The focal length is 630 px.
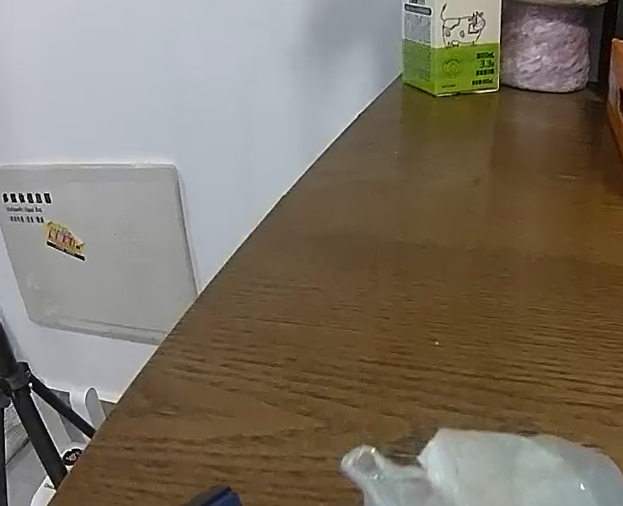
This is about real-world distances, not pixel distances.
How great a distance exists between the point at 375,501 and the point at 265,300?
0.177 m

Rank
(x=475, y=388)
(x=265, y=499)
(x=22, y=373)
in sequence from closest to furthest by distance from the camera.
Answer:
1. (x=265, y=499)
2. (x=475, y=388)
3. (x=22, y=373)

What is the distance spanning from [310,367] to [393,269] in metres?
0.079

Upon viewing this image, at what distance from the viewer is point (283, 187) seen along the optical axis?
2.929 feet

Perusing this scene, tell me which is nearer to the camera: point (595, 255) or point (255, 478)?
point (255, 478)

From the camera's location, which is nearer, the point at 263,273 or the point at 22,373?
the point at 263,273

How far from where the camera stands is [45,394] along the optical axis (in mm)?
763

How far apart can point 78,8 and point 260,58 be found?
317 millimetres

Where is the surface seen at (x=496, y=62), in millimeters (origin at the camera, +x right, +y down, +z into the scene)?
(174, -191, 581)

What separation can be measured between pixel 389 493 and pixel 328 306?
6.53 inches

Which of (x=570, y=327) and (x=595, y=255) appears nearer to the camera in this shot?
(x=570, y=327)

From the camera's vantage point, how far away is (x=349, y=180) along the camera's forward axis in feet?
1.321

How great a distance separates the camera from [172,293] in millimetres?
1044

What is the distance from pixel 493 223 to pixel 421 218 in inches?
1.59

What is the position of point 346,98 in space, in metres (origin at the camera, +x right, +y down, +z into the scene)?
(0.041, -0.200, 0.800)

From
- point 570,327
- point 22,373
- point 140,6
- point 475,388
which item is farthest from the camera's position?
point 140,6

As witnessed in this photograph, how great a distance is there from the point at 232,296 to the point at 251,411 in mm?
81

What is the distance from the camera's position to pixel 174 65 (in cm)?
85.7

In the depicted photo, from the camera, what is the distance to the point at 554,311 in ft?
0.844

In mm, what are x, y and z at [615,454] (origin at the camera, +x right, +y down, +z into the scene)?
(98, 65, 180)

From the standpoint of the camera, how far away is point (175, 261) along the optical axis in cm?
101.0

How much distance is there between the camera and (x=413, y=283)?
0.286m

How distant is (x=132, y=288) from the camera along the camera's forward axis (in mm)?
1066
